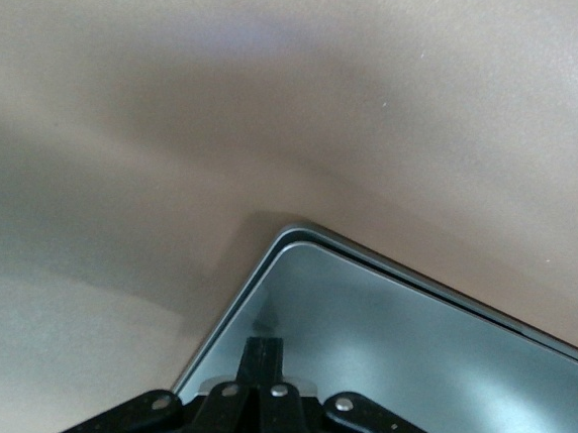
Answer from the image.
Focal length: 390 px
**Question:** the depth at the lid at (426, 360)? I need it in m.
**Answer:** I'd estimate 0.192m.

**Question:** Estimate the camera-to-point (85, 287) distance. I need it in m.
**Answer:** About 0.160m.

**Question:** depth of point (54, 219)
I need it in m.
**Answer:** It's about 0.143m away.

